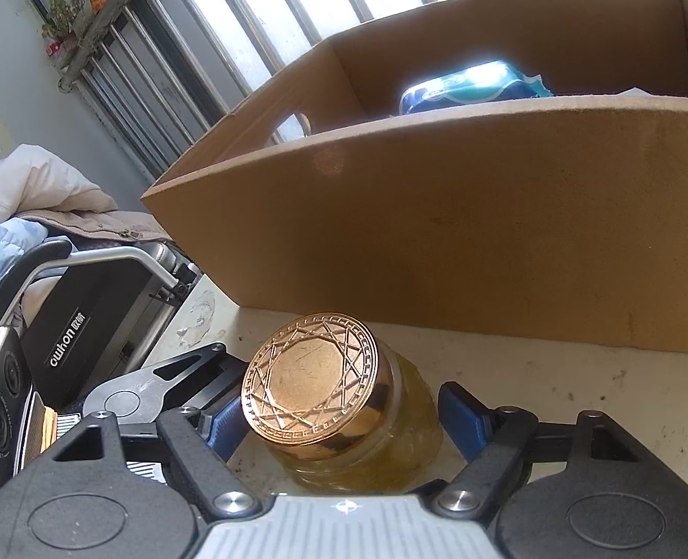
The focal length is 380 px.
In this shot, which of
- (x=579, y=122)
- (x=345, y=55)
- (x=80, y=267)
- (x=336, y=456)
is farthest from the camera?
(x=80, y=267)

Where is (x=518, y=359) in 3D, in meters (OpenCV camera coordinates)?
(0.084, 0.038, 0.168)

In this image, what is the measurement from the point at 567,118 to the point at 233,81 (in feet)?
2.976

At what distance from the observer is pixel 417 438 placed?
4.79 inches

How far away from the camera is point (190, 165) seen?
25.0cm

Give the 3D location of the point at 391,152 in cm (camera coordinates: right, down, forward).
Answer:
(1.6, -4.2, 12.3)

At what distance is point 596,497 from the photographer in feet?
0.159

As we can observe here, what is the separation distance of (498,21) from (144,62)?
1026 mm

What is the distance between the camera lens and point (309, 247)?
0.615ft

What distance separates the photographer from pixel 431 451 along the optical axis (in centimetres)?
12.7

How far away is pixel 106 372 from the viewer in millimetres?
494

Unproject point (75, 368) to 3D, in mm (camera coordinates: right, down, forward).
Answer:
(-393, 124, 448)

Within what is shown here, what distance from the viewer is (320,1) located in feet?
1.904

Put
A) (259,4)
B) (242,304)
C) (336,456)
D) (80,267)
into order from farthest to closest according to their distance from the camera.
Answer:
(259,4)
(80,267)
(242,304)
(336,456)

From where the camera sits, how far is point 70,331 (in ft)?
1.455

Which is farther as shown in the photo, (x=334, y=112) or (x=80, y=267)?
(x=80, y=267)

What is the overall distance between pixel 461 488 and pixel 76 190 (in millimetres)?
755

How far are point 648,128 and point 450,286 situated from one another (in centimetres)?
10.9

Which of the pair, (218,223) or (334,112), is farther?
(334,112)

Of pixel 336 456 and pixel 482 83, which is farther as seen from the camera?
pixel 482 83

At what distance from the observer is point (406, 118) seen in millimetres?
116

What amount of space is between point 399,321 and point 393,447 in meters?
0.103

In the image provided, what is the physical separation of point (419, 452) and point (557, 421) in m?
0.068
